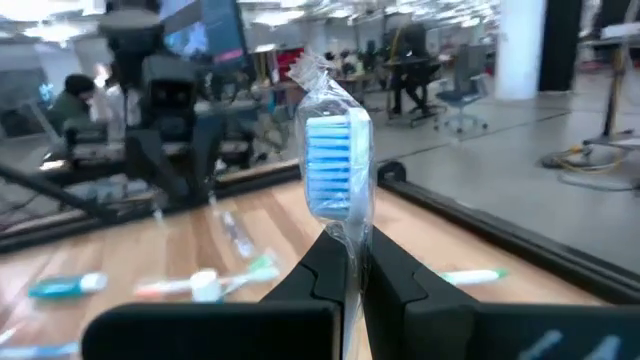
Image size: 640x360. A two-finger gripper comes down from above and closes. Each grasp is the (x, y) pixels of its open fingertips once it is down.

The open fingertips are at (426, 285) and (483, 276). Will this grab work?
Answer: No

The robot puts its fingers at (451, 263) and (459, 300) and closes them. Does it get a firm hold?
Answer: Yes

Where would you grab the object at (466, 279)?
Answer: [[470, 268], [490, 298]]

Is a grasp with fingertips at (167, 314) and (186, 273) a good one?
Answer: No

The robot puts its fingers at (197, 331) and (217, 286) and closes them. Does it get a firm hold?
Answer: Yes

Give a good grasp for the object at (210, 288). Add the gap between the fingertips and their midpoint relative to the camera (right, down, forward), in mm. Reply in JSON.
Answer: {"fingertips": [[181, 321], [238, 292]], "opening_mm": 51, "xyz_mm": [-94, 109, 280]}

